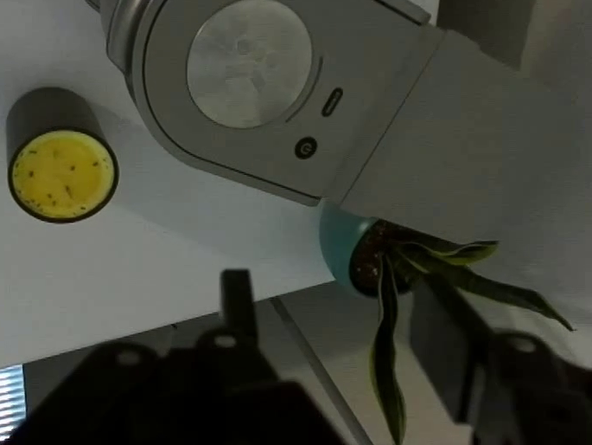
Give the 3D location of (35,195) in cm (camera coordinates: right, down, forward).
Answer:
(-22.0, -2.3, 51.7)

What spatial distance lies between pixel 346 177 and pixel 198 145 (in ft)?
0.299

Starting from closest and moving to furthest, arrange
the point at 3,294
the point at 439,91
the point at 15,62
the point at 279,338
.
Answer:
the point at 439,91, the point at 15,62, the point at 3,294, the point at 279,338

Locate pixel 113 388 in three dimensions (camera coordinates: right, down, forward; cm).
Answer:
(-3.1, 2.8, 10.4)

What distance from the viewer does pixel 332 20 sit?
30.5 cm

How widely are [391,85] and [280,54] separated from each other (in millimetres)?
69

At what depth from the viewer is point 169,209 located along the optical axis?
699 millimetres

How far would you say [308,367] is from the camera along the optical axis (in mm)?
925

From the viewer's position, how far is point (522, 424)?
0.099 m

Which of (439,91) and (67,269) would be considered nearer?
(439,91)

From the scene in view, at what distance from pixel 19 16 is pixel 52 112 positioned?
89mm

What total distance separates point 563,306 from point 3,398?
3.344 ft

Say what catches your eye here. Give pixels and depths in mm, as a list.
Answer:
- shiny handle [139,8]: 272 mm

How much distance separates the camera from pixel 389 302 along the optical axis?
679 millimetres

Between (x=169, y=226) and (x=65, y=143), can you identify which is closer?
(x=65, y=143)

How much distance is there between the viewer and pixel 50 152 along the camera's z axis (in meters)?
0.506

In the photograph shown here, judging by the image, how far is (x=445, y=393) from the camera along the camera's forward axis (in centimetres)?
15.4

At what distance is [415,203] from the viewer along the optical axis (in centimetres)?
40.1
